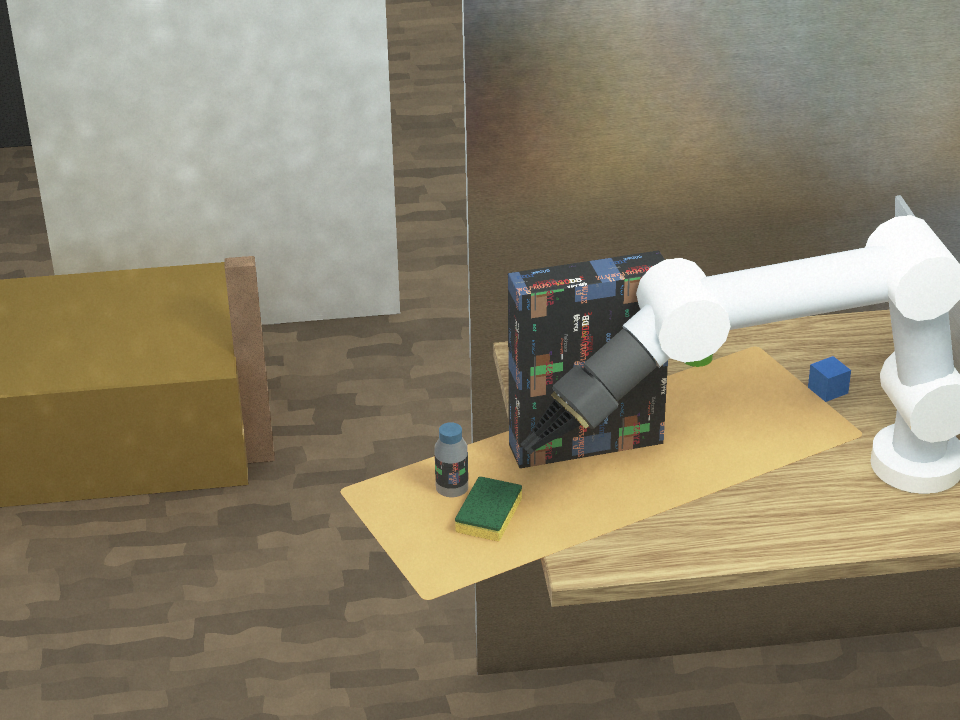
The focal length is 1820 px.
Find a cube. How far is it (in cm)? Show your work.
Position in the image: (829, 378)
Edges: (808, 386), (850, 371)
Size in the image = √((850 − 808)² + (386 − 371)²) = 45 px
Real size ≈ 6.4 cm
Distance = focal length × real size ÷ size in the image = 1820 × 6.4 ÷ 45 = 258.8 cm
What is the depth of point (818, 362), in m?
2.577
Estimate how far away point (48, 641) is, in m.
3.488
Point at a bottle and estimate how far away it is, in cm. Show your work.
Position in the image: (451, 461)
Edges: (450, 422), (452, 496)
Size in the image = √((452 − 450)² + (496 − 422)²) = 74 px
Real size ≈ 10.3 cm
Distance = focal length × real size ÷ size in the image = 1820 × 10.3 ÷ 74 = 253.3 cm
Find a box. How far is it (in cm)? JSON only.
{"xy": [566, 338], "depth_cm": 235.1}
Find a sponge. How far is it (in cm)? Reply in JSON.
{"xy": [488, 508], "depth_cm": 234.9}
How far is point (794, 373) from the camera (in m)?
2.627
